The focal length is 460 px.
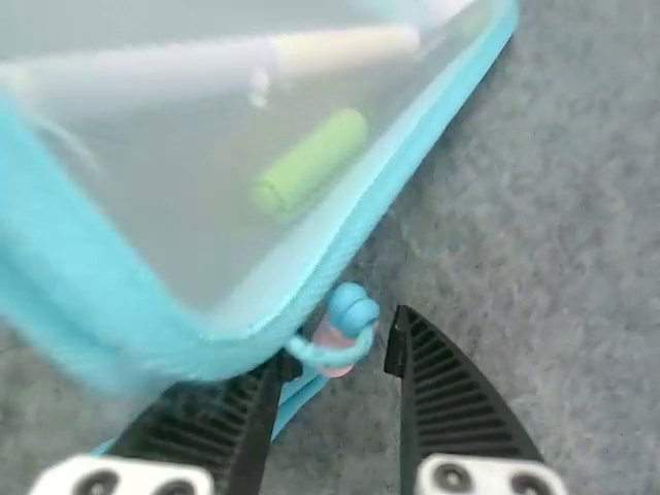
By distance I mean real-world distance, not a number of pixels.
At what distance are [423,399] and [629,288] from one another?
0.169m

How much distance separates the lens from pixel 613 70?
237mm

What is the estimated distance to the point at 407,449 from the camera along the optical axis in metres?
0.086

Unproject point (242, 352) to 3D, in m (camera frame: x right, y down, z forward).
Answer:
(-0.021, 0.023, 0.103)

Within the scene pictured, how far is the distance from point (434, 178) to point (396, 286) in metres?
0.049

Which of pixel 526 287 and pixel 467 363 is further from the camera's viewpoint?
pixel 526 287

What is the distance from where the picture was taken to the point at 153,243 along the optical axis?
144 millimetres

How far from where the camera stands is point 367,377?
0.561 feet

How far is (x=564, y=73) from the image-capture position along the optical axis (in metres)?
0.225

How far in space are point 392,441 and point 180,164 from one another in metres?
0.122

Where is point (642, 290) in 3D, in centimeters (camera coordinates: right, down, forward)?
(14.3, 2.0, 21.9)

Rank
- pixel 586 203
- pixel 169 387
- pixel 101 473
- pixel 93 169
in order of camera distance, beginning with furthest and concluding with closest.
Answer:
pixel 586 203
pixel 93 169
pixel 169 387
pixel 101 473

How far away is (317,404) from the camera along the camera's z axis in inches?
6.46

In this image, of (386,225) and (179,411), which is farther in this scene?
(386,225)

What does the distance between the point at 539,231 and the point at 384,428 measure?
109mm

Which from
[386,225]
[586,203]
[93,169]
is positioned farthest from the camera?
[586,203]

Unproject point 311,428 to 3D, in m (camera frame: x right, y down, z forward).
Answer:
(-0.009, 0.063, 0.162)

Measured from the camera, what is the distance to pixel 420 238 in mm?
187

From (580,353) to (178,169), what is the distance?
17.9 centimetres

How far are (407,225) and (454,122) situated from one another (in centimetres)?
5.3

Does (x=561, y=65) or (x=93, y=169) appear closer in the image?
(x=93, y=169)

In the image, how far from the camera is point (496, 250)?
198mm

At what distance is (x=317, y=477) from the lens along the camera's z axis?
0.161m
